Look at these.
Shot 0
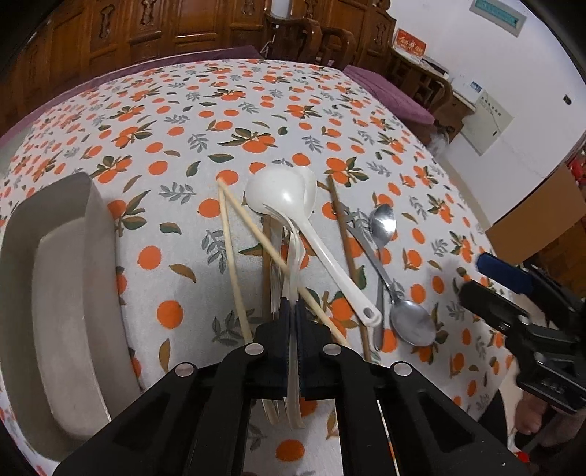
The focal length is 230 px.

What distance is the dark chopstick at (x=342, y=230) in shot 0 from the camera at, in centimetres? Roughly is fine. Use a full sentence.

The camera sees the dark chopstick at (x=342, y=230) in shot 0 at a depth of 21cm.

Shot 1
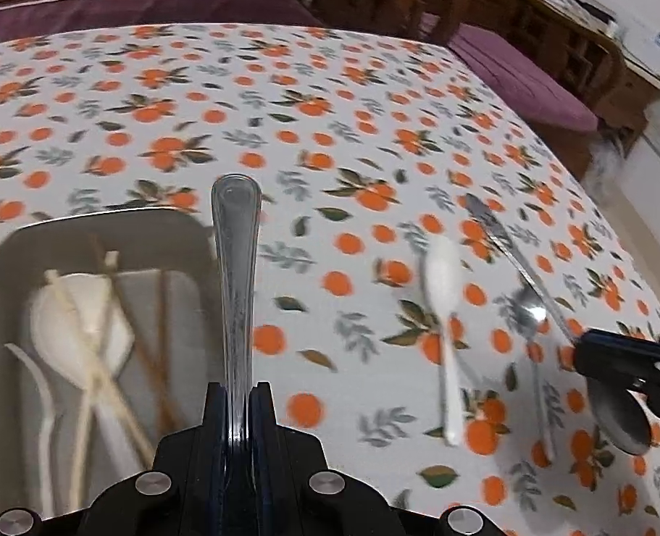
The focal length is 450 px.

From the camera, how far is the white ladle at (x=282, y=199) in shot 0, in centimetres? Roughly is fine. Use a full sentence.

From where the picture was taken, the white ladle at (x=282, y=199) in shot 0 is about 19cm away.

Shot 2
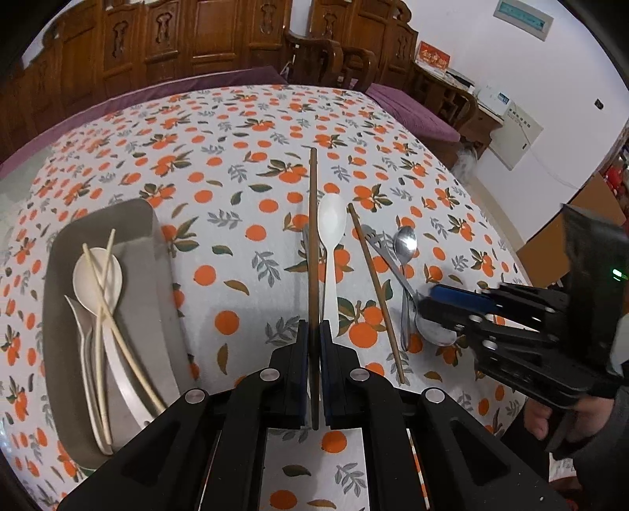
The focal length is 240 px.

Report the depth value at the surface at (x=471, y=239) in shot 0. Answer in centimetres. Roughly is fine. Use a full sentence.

Seen from the camera, the surface at (x=471, y=239) in shot 0 lies at a depth of 27cm.

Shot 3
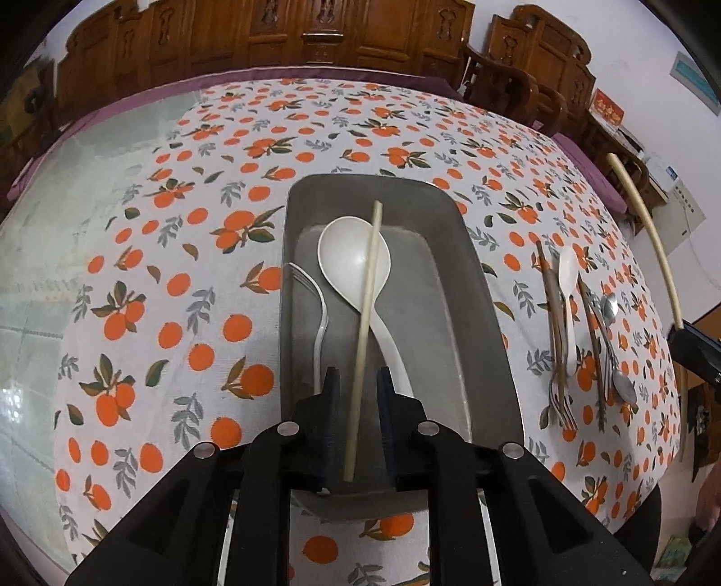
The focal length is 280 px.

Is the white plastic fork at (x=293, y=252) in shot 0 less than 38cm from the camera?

Yep.

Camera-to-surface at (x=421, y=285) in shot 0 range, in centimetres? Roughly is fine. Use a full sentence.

Along the camera's viewing axis, the surface at (x=421, y=285) in shot 0 is 20cm out.

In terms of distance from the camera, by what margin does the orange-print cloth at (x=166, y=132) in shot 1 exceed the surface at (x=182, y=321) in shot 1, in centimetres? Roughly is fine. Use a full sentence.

The depth gap between the surface at (x=182, y=321) in shot 1 and the farther orange-print cloth at (x=166, y=132) in shot 1 is 11cm.

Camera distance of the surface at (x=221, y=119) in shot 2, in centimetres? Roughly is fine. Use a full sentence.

The distance from the camera to the surface at (x=221, y=119) in shot 2 is 34cm.

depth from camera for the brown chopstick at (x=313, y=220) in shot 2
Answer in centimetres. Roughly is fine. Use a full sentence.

Relative to the camera, the brown chopstick at (x=313, y=220) in shot 2 sits at a depth of 16cm.

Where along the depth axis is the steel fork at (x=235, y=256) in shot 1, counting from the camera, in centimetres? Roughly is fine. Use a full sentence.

The camera sees the steel fork at (x=235, y=256) in shot 1 at a depth of 15cm.

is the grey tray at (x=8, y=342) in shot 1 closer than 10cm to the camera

Nope.

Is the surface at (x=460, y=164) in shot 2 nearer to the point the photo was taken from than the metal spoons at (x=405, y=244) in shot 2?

Nope.

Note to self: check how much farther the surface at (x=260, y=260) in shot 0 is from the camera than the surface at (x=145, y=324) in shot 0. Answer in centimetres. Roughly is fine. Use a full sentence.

The camera's distance to the surface at (x=260, y=260) in shot 0 is greater than its distance to the surface at (x=145, y=324) in shot 0 by 5cm.

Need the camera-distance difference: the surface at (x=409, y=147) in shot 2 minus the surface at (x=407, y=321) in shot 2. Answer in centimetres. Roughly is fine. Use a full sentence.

With the surface at (x=407, y=321) in shot 2 set to zero depth, the surface at (x=409, y=147) in shot 2 sits at 21cm.

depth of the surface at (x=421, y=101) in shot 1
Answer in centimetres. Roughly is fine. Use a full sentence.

The z-distance from the camera to the surface at (x=421, y=101) in shot 1 is 54cm.

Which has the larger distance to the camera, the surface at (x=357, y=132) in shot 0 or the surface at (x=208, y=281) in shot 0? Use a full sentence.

Of the surface at (x=357, y=132) in shot 0 and the surface at (x=208, y=281) in shot 0, the more remote from the camera is the surface at (x=357, y=132) in shot 0.

